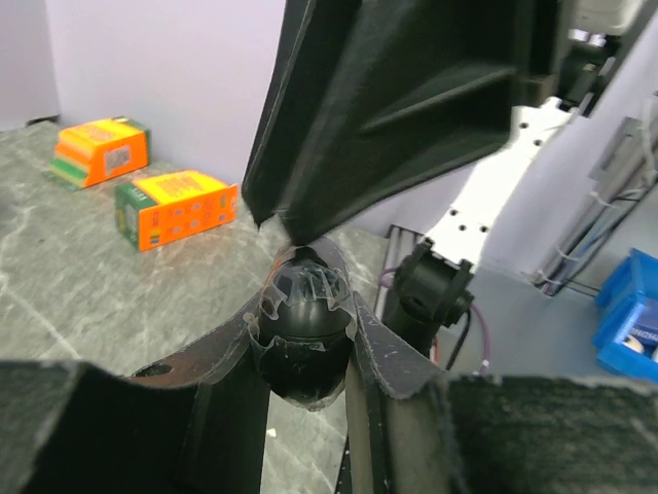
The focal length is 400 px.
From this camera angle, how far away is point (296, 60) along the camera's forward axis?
0.113 m

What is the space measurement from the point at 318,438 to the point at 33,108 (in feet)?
2.649

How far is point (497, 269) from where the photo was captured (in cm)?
74.4

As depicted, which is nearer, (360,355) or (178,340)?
(360,355)

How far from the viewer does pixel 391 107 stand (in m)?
0.107

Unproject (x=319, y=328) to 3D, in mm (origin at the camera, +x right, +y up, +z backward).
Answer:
(-2, -19, -97)

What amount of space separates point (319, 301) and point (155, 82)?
77.6 centimetres

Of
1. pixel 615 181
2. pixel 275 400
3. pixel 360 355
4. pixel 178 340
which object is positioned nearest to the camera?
pixel 360 355

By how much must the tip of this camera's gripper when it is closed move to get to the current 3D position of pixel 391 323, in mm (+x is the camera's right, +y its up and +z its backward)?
(85, -74, -350)

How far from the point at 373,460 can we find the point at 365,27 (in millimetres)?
94

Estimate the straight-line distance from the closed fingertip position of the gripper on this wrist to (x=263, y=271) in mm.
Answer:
442

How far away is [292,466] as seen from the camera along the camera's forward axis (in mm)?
372

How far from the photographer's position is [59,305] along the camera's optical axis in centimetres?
45.0

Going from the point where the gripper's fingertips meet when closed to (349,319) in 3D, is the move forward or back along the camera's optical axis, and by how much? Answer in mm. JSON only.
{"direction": "back", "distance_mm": 42}

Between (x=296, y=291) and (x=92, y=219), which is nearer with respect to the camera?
(x=296, y=291)

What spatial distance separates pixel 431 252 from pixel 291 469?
25.8 centimetres

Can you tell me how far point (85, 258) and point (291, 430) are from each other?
13.54 inches

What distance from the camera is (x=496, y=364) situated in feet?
1.775

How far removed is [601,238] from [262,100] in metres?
0.604

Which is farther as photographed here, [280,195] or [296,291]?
[280,195]

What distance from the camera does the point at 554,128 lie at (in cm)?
39.7

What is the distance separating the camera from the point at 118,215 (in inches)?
22.01

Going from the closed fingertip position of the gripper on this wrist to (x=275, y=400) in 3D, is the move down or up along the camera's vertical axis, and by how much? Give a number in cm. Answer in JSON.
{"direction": "down", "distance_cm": 14.1}

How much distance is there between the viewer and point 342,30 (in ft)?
0.344

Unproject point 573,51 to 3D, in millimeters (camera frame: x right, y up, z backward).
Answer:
(238, 191, -385)

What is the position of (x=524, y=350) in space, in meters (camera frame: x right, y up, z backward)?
(0.286, -0.146, -0.580)

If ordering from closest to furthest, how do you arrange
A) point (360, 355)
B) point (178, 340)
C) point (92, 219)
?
point (360, 355) → point (178, 340) → point (92, 219)
